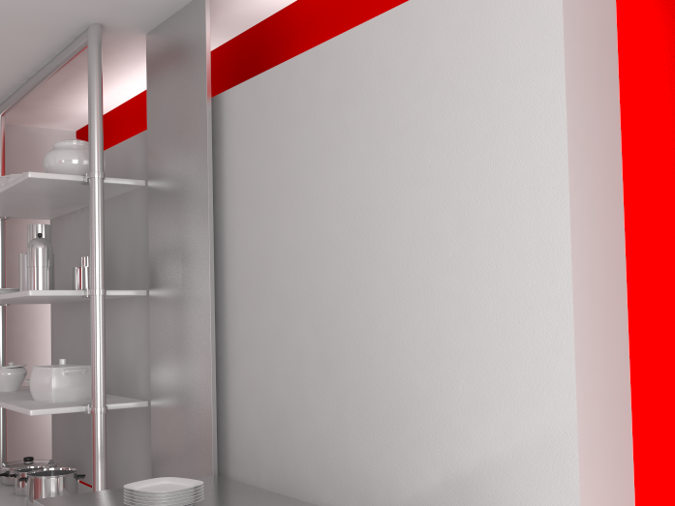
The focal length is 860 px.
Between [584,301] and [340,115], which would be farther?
[340,115]

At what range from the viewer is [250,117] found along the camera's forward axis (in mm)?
3263

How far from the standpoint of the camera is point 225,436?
337cm

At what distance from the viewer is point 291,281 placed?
300 centimetres

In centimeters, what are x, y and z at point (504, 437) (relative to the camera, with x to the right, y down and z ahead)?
(42, 47, 217)

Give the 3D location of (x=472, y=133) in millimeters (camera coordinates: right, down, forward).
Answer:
(355, -316, 2293)

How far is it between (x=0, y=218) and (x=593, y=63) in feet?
12.7

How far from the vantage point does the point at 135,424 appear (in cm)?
412

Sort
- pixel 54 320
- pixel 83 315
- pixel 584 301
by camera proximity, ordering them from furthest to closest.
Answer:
1. pixel 54 320
2. pixel 83 315
3. pixel 584 301

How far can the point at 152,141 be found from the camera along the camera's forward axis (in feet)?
12.6

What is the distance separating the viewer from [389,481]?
8.31 feet

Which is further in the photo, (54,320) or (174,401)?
(54,320)

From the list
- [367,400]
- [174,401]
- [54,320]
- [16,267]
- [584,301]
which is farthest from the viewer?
[16,267]

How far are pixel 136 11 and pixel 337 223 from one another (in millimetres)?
1522

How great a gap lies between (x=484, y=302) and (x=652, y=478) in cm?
60

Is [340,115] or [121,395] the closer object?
[340,115]

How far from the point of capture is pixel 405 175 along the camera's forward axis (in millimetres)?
2511

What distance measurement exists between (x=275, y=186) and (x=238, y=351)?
0.67 meters

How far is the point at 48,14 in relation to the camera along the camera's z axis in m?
3.63

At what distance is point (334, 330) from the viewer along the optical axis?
9.13 ft

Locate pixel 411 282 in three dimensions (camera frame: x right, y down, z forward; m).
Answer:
(0.21, 0.08, 2.48)

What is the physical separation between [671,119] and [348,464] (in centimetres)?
139

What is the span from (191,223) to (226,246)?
210 millimetres
